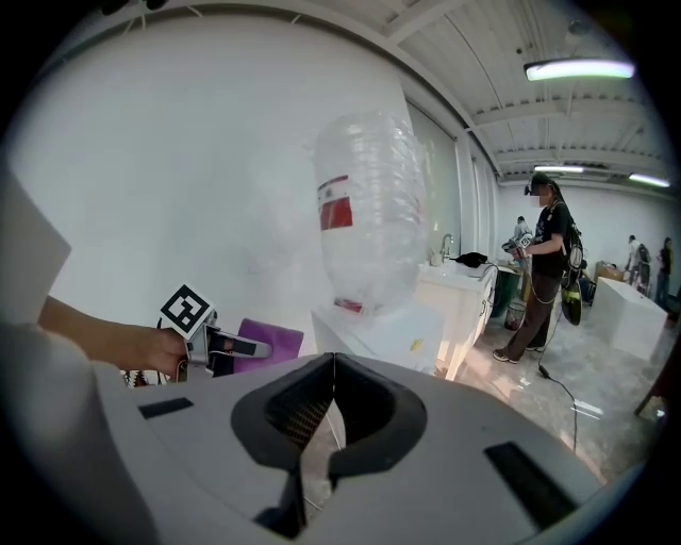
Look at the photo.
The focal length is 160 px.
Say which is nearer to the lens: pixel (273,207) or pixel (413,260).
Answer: pixel (413,260)
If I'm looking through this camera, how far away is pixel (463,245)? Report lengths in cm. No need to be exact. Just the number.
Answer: 200
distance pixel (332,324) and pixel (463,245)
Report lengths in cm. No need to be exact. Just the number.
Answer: 250
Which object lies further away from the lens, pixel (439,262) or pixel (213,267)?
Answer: pixel (439,262)
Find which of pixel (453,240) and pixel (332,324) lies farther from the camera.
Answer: pixel (453,240)
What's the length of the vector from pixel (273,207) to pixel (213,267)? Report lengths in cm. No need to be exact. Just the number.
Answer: 34
